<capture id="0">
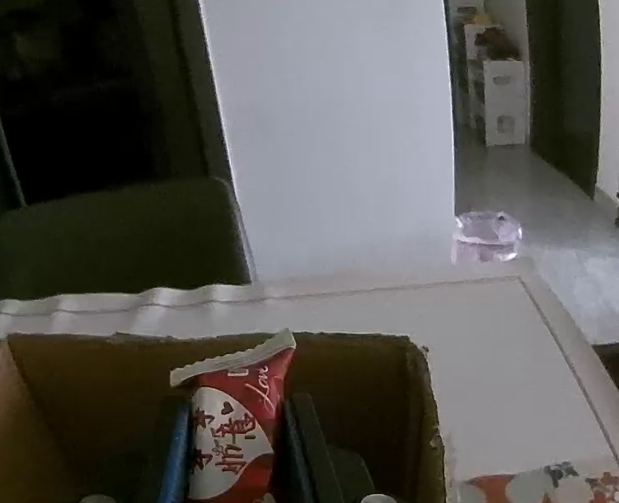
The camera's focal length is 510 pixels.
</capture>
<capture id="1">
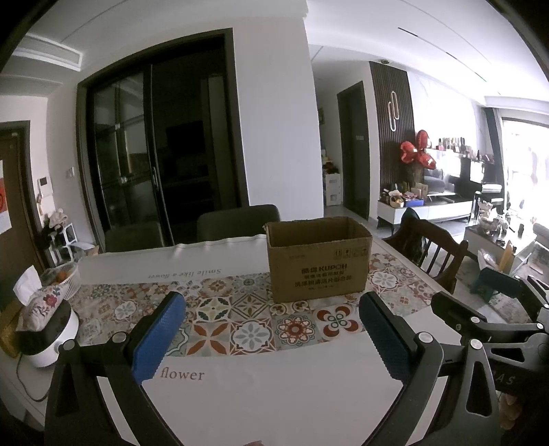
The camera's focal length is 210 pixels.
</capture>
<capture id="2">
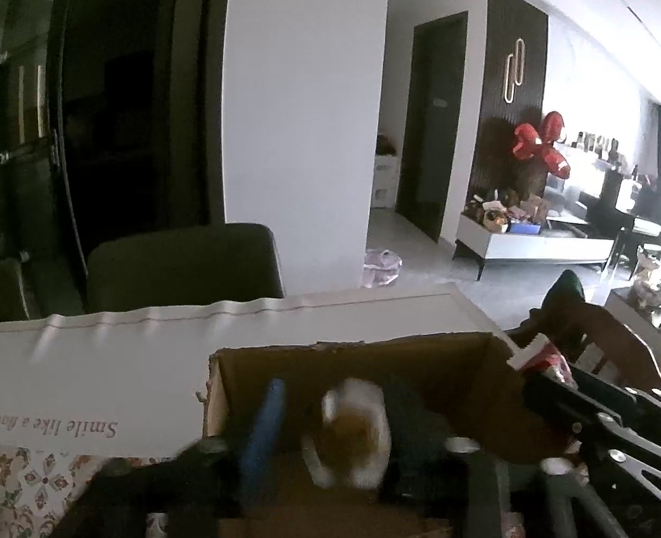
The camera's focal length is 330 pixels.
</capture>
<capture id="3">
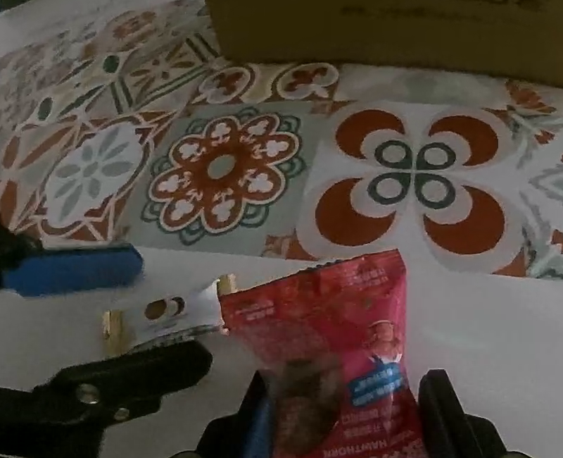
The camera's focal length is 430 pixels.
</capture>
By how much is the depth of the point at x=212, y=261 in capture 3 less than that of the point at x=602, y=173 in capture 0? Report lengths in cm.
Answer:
210.0
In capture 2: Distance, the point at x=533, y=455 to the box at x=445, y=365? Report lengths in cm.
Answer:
10.9
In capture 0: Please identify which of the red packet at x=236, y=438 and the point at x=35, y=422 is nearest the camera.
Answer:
red packet at x=236, y=438
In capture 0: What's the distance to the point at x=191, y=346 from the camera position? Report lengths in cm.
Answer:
24.0
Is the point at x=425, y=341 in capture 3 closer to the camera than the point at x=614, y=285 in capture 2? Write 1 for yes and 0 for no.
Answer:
1
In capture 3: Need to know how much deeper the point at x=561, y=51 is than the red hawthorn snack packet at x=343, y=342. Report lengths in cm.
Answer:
6.6
